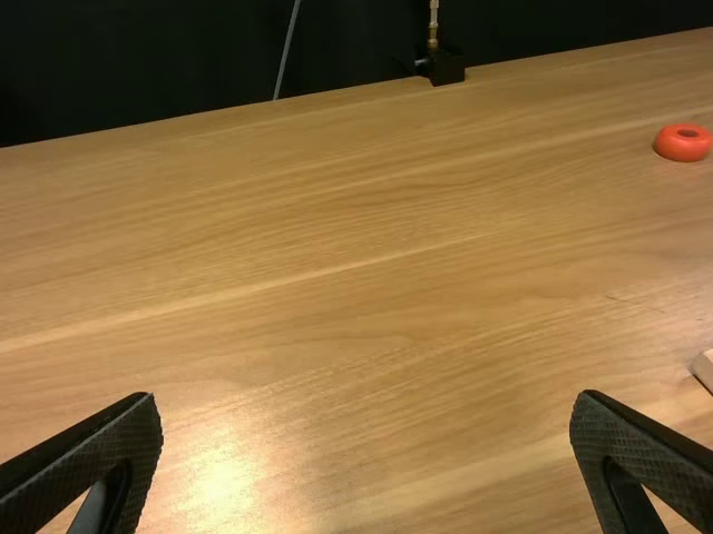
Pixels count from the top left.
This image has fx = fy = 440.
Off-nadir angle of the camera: 48°
